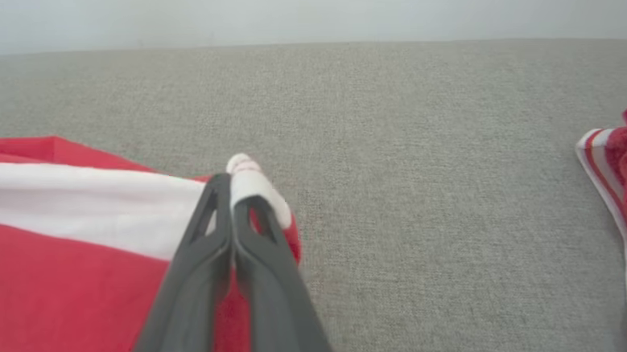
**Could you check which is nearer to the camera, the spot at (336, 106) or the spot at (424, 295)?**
the spot at (424, 295)

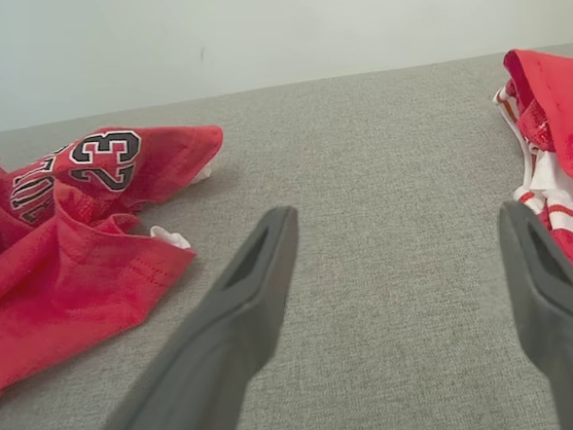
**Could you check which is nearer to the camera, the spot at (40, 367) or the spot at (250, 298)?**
the spot at (250, 298)

